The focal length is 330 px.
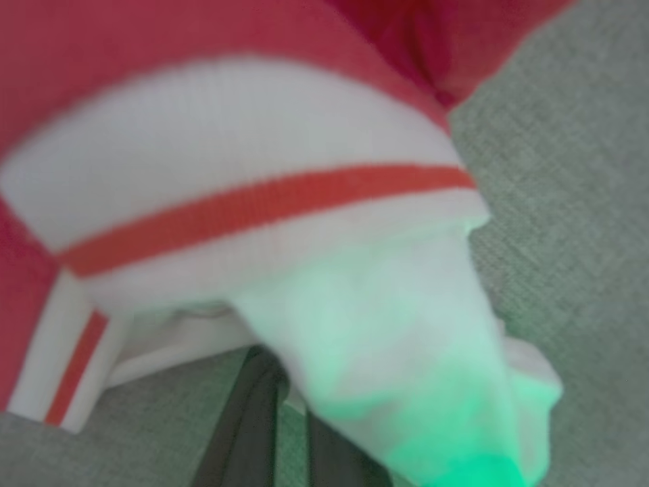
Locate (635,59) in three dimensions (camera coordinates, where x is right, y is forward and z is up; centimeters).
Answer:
(7.3, 8.4, 4.3)

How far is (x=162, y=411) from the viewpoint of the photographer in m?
0.075

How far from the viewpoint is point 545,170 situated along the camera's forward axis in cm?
8.2

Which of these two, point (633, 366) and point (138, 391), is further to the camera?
point (633, 366)

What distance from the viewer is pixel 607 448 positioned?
0.106 meters

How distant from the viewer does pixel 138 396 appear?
0.243ft

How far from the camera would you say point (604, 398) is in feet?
0.331

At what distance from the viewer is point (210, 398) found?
3.08 inches

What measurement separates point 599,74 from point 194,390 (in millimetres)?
119

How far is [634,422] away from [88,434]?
152 mm

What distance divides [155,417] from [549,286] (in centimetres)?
10.0

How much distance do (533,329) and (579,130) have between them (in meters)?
0.048

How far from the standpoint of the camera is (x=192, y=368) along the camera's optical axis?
76 millimetres

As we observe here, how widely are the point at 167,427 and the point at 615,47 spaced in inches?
5.41

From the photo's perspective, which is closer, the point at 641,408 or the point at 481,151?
the point at 481,151

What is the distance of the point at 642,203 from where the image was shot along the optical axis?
0.301 ft

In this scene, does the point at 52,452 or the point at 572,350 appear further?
the point at 572,350

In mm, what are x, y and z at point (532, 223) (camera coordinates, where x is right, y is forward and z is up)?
(48, 83, 5)

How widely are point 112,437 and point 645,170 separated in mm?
145

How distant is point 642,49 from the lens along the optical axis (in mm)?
85

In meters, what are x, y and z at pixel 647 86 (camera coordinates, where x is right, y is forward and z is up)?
(0.078, 0.087, 0.038)
